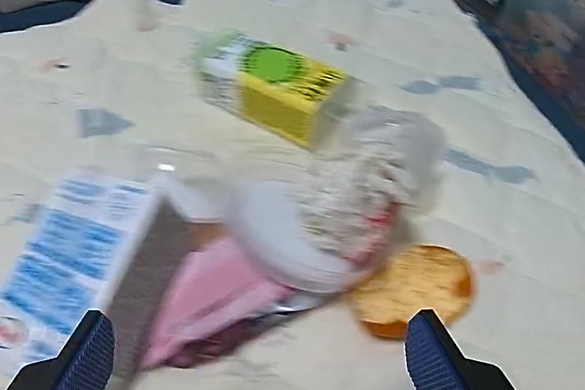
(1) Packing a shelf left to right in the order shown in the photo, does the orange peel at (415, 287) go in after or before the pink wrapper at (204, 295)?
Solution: after
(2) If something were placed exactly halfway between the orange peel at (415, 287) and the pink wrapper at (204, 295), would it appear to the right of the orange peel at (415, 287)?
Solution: no
